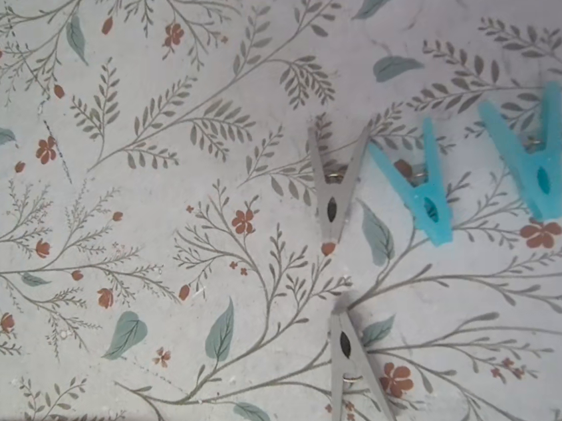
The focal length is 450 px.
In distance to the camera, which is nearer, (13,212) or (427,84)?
(427,84)

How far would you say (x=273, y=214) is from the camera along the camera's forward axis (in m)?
0.245

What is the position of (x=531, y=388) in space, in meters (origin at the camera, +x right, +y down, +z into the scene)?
(0.110, 0.075, 0.214)

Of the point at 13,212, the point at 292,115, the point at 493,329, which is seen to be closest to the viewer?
the point at 493,329

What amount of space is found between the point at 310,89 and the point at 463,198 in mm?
92

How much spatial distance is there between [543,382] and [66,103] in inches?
11.67

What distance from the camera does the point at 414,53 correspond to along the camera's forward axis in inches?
9.39

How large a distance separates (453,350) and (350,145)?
105 mm

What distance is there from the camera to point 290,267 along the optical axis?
0.240 metres

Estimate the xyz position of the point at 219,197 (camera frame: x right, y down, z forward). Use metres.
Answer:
(-0.036, -0.007, 0.251)

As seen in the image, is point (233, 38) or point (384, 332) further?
point (233, 38)

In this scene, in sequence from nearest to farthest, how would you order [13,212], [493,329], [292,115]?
[493,329], [292,115], [13,212]

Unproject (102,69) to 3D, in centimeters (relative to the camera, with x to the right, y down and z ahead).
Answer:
(-11.4, -8.3, 27.5)

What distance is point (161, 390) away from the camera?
247mm

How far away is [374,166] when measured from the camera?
0.777 feet

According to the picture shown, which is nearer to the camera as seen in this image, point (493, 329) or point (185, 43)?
point (493, 329)

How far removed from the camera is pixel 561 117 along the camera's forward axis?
0.213 meters

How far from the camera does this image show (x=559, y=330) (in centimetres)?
21.4

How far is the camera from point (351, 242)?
9.25 inches

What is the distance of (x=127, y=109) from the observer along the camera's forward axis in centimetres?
26.8

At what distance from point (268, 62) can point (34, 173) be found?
16.6 cm

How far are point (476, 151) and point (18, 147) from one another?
0.901 ft

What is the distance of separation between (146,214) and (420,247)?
151 millimetres
